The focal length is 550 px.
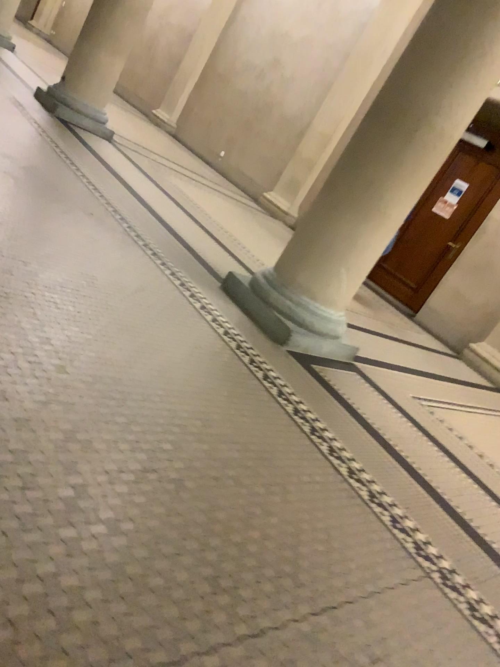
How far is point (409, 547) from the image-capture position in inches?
75.9

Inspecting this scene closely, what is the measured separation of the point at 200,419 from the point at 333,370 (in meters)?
1.47

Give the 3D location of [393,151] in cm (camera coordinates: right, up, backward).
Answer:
(79, 96, -305)

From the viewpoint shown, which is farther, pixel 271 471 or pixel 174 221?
pixel 174 221

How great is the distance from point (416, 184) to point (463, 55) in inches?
27.0

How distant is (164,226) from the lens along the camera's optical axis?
13.1ft

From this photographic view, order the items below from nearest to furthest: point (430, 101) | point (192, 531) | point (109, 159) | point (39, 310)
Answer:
point (192, 531) → point (39, 310) → point (430, 101) → point (109, 159)

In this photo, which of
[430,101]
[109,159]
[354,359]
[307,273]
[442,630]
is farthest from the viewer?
[109,159]

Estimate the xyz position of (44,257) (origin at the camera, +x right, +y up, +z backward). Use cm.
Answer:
(-91, 30, -247)

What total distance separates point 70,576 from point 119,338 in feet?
3.74

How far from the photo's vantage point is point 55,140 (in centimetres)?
456

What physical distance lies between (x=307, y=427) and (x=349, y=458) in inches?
8.4

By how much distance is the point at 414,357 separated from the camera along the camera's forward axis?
15.3ft

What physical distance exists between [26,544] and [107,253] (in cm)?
200

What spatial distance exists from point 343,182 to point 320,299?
2.31 feet

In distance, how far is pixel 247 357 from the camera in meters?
2.70

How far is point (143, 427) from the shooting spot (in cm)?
172

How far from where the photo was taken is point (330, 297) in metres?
3.39

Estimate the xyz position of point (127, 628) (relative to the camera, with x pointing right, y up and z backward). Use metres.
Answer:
(-0.24, -0.59, -1.09)

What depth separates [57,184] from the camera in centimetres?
352

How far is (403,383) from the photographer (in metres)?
3.82

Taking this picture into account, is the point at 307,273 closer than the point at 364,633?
No

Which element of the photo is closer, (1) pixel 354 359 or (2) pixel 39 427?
(2) pixel 39 427
